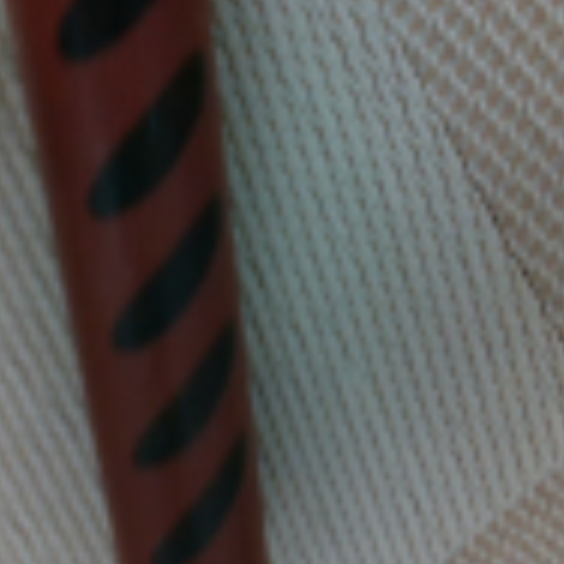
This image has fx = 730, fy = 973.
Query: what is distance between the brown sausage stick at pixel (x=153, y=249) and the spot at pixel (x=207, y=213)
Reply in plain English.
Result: The actual distance between the brown sausage stick at pixel (x=153, y=249) and the spot at pixel (x=207, y=213) is close to 0.6 cm.
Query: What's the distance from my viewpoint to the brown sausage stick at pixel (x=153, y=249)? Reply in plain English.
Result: The distance from the camera to the brown sausage stick at pixel (x=153, y=249) is 6.6 cm.
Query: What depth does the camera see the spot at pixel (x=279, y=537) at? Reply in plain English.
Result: In this image, the depth of the spot at pixel (x=279, y=537) is roughly 10.2 cm.
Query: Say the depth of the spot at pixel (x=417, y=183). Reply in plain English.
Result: The spot at pixel (x=417, y=183) appears at a camera distance of 8.4 cm.
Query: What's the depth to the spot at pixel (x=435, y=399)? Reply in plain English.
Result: From the lens, the spot at pixel (x=435, y=399) is about 9.4 cm away.
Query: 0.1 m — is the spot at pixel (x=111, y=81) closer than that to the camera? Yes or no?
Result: Yes
